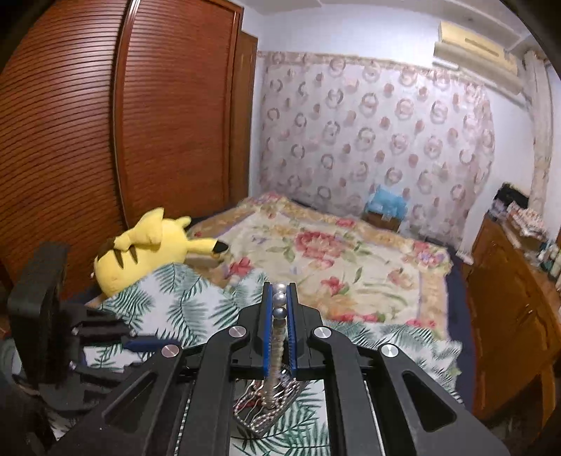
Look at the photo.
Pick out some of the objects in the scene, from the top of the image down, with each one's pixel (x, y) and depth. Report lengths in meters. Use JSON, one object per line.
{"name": "wooden cabinet", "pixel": [174, 67], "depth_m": 0.705}
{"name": "patterned curtain", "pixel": [336, 129], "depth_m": 1.759}
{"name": "blue plastic bag", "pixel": [383, 202], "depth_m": 1.771}
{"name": "wooden cabinet", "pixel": [376, 220], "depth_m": 1.687}
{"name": "yellow plush toy", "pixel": [155, 241], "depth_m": 0.658}
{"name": "floral blanket", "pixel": [349, 270], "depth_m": 0.948}
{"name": "floral blanket", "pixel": [174, 301], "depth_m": 0.376}

